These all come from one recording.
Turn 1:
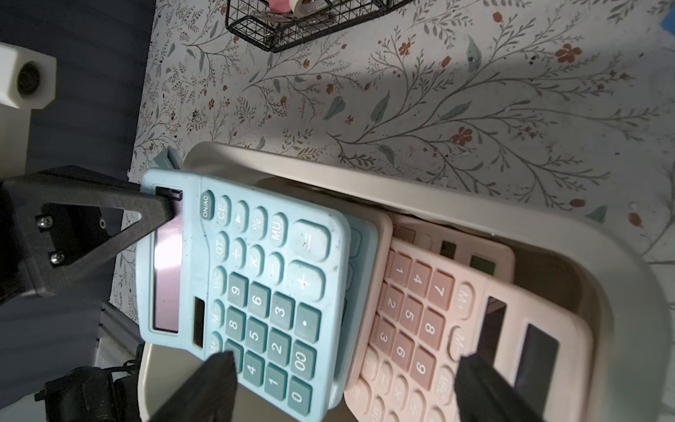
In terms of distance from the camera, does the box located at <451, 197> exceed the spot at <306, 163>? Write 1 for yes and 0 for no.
0

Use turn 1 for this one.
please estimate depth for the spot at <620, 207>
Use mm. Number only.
203

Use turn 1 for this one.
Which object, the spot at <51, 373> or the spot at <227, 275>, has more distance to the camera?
spot at <51, 373>

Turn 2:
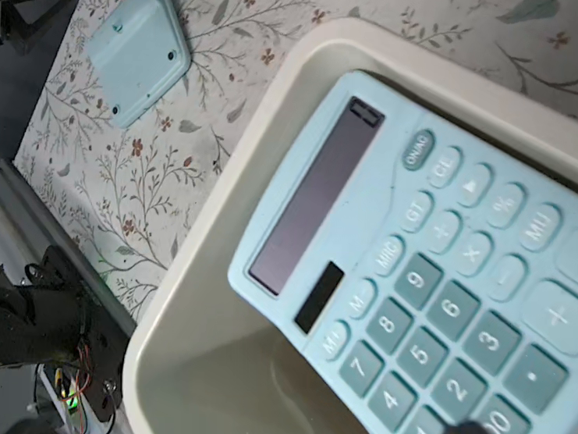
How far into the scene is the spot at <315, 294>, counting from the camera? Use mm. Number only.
250

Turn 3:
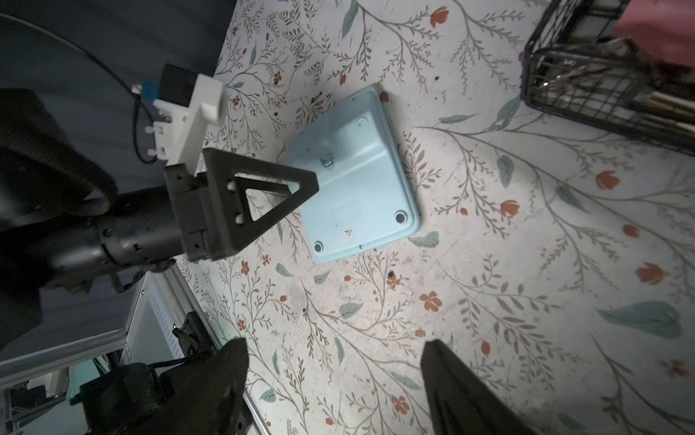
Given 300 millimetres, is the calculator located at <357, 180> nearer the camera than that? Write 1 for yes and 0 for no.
1

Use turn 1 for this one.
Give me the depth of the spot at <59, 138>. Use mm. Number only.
637

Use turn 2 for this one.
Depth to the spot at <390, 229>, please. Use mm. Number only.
235

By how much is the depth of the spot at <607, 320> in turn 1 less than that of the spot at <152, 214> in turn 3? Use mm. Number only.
77

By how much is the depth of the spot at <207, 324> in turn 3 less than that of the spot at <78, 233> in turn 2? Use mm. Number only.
177

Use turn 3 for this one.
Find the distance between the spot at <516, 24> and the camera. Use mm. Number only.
181

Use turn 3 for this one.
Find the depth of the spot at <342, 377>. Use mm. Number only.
257

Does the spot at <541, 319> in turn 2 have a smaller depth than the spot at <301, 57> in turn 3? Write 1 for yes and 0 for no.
1

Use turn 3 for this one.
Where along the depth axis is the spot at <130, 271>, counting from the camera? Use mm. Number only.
191

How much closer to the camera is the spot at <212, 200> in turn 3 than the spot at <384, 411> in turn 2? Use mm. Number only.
74

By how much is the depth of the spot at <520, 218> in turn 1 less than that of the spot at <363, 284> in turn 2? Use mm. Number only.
126

